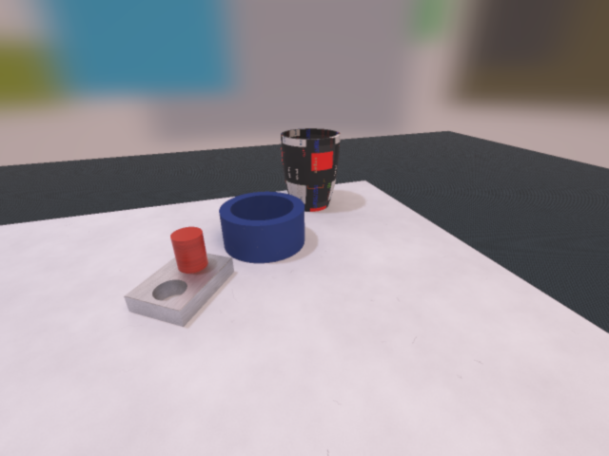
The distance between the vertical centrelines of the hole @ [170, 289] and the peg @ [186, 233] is 1.6 inches.
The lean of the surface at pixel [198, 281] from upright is 90°.
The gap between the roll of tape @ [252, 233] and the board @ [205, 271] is 0.8 inches.
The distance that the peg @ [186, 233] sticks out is 1.4 inches.
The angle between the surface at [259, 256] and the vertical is 0°.
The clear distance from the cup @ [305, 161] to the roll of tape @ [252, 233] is 1.6 inches.
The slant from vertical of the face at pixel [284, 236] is 0°.
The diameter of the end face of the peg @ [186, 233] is 1.2 inches.
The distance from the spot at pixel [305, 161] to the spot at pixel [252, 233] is 5.7 inches.
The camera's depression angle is 28°.
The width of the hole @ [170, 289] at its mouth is 1.2 inches.
